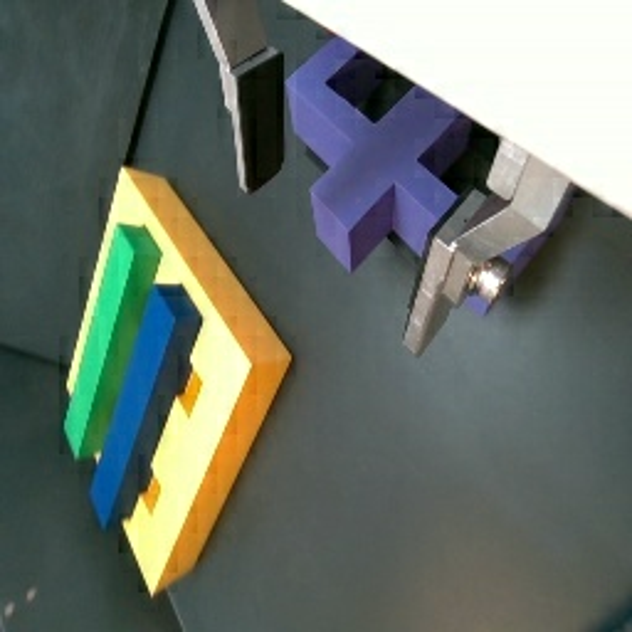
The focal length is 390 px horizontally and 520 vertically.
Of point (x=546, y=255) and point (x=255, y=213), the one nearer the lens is point (x=546, y=255).
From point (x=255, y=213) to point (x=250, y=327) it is 9 centimeters.
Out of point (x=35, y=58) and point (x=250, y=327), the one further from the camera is point (x=35, y=58).
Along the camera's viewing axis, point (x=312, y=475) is 33 centimeters out.
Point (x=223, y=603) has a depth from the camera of 40 centimeters.
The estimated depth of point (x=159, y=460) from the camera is 37 centimeters.
